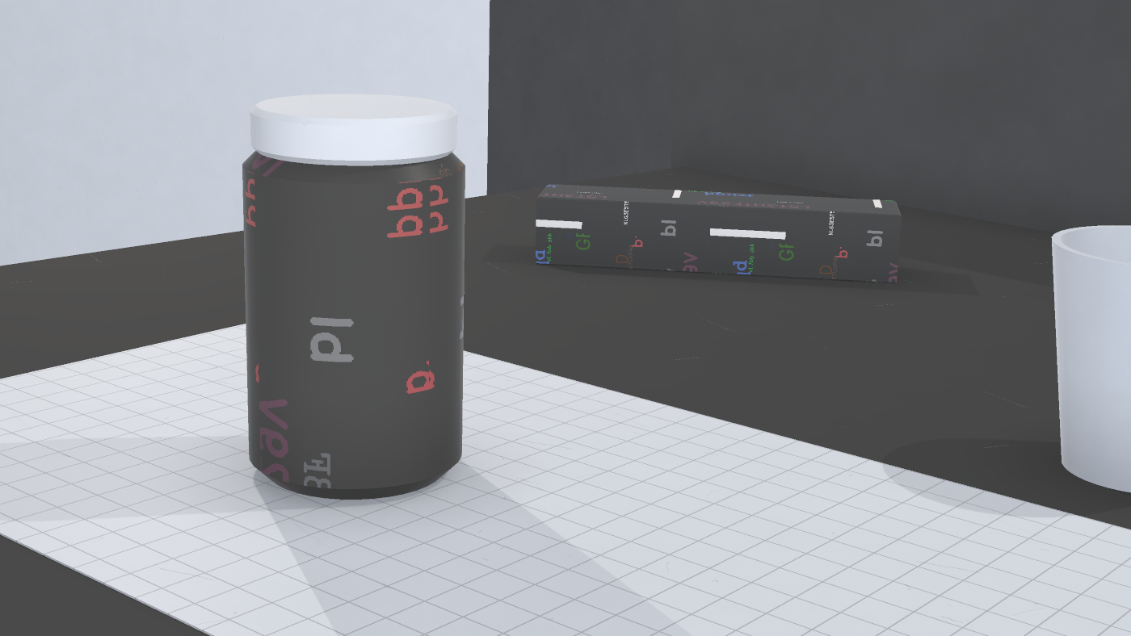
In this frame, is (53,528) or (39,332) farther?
(39,332)

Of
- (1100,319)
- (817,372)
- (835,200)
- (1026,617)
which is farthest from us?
(835,200)

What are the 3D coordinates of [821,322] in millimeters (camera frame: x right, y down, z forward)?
(125, 2, 801)

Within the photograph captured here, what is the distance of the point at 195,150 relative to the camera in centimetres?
365.0

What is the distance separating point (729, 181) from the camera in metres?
1.193

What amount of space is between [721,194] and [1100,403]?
374 millimetres

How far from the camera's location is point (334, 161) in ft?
1.701

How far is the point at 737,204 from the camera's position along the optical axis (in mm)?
893

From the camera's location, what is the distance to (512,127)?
7.396 feet

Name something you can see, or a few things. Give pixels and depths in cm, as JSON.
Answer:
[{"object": "box", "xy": [718, 232], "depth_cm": 89.1}]

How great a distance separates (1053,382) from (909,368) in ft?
0.202

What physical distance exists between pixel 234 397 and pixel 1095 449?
33.1 centimetres

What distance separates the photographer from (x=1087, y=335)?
1.877ft

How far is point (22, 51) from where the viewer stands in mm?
3758

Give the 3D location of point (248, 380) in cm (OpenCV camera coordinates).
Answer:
(-10.9, 2.1, 55.9)

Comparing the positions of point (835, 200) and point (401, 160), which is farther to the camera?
point (835, 200)

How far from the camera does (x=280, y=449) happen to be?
0.546 m

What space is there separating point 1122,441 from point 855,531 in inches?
4.38
